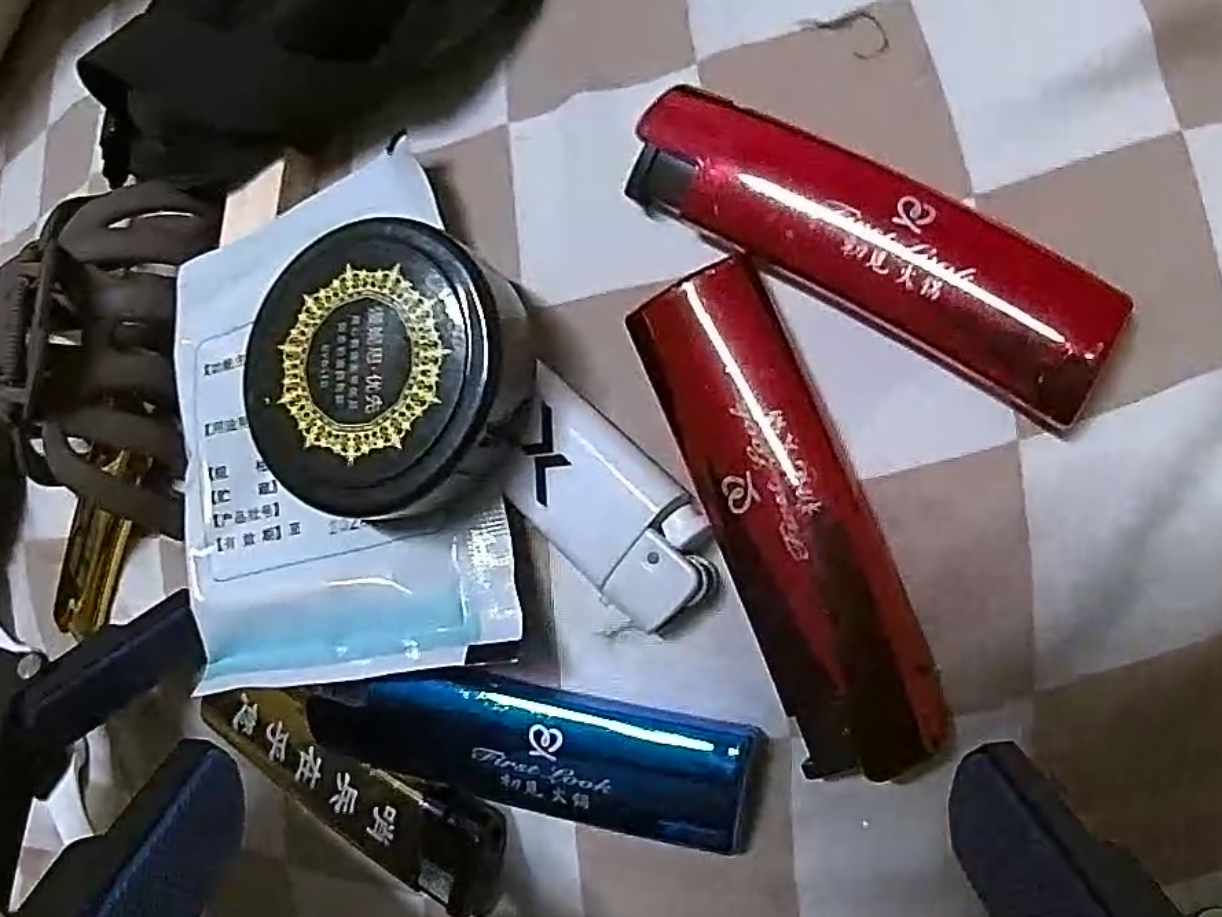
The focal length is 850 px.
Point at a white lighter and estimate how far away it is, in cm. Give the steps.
Position in the image: (612, 507)
Edges: (537, 444), (706, 603)
Span in the image = sqrt((706 - 537)^2 + (603 - 444)^2) = 232 px
Actual span ≈ 3.7 cm
Depth = focal length * actual span / span in the image = 850 * 3.7 / 232 = 13.6 cm
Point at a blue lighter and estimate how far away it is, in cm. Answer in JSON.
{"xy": [549, 760], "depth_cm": 13.4}
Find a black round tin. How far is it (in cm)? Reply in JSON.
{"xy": [370, 384], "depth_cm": 12.7}
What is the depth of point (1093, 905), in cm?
7.0
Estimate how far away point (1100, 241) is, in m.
0.107
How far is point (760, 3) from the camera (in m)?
0.127
